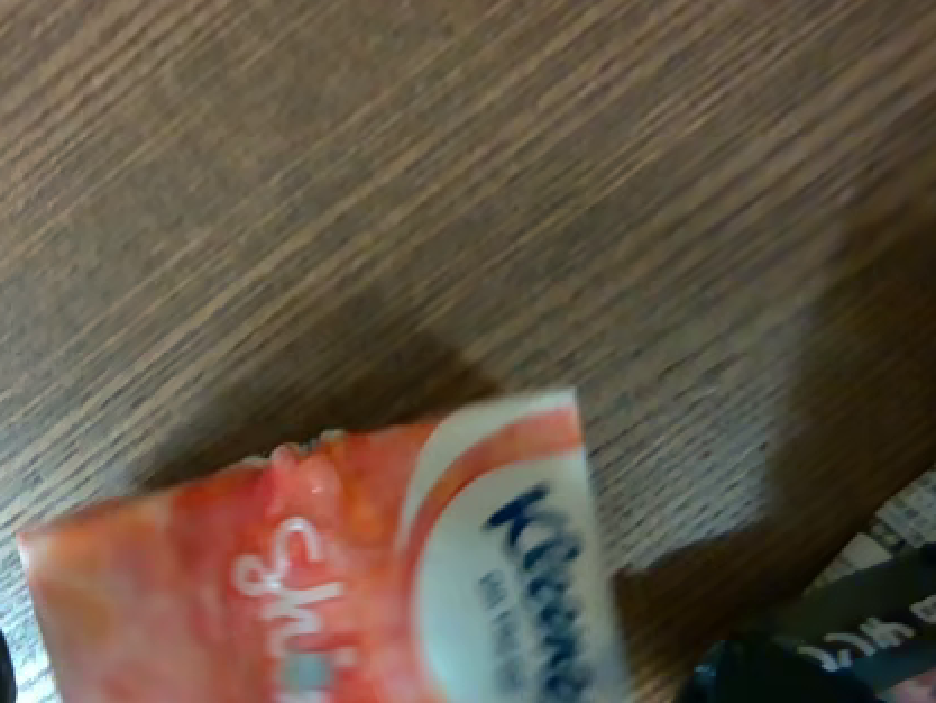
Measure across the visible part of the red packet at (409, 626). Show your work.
True span ≈ 6.8 cm
Edge pixels: (61, 692), (606, 590)
Span in pixels = √((606 - 61)² + (692 - 590)²) = 554 px
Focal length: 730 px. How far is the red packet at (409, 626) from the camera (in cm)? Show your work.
Depth = focal length × true span / span in pixels = 730 × 6.8 / 554 = 9.0 cm
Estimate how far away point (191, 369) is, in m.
0.117
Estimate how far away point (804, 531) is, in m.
0.115
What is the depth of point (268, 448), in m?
0.117
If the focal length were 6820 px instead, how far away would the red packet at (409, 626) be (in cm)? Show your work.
Depth = focal length × true span / span in pixels = 6820 × 6.8 / 554 = 83.7 cm
